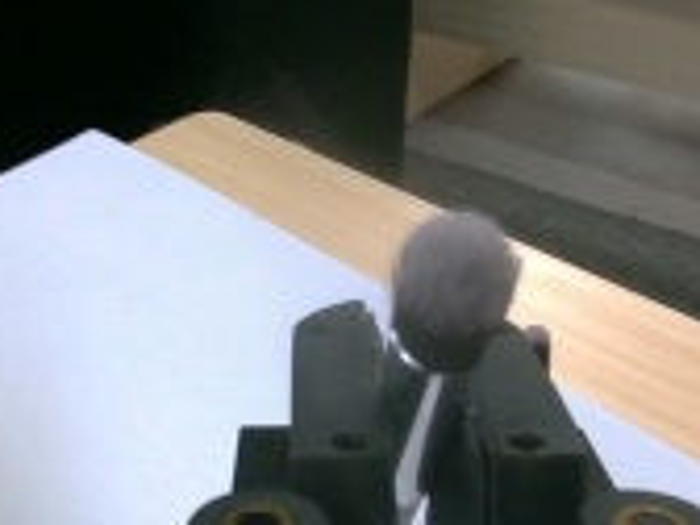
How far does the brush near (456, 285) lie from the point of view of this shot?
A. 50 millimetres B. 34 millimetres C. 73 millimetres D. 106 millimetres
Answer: C. 73 millimetres
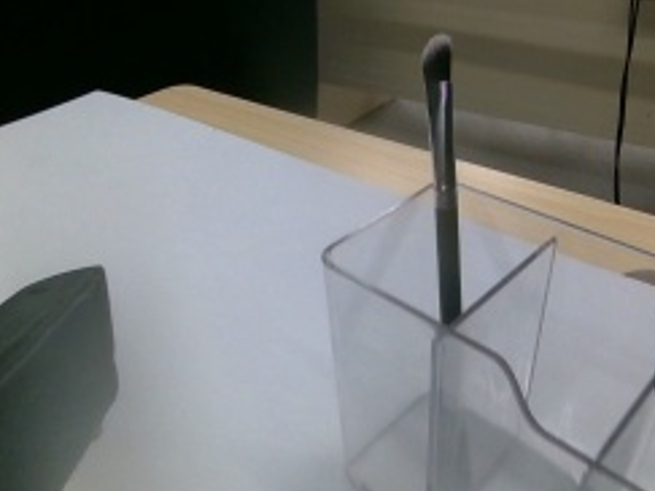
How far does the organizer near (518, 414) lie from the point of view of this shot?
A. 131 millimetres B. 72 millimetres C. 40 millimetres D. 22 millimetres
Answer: A. 131 millimetres
